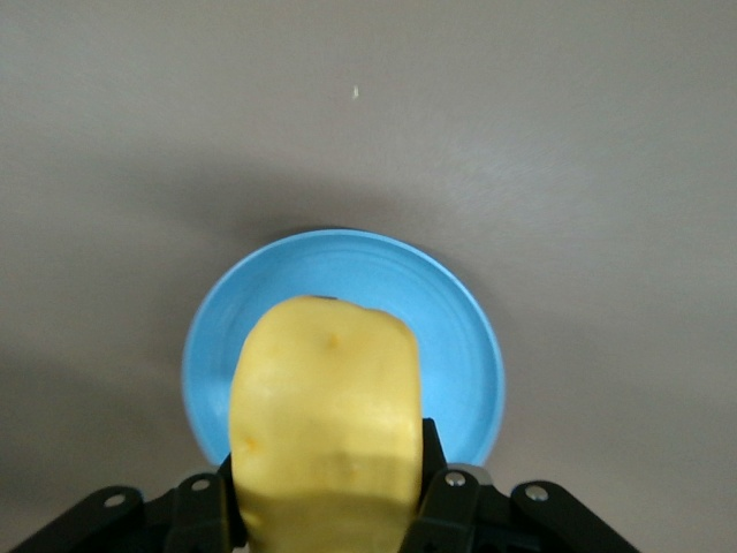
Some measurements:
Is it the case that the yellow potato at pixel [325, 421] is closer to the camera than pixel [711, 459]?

Yep.

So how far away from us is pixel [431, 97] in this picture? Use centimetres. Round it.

27

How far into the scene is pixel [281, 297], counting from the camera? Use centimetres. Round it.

28

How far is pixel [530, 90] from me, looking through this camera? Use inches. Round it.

10

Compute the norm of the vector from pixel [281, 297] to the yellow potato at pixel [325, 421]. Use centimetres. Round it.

17

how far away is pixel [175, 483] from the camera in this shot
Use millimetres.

322

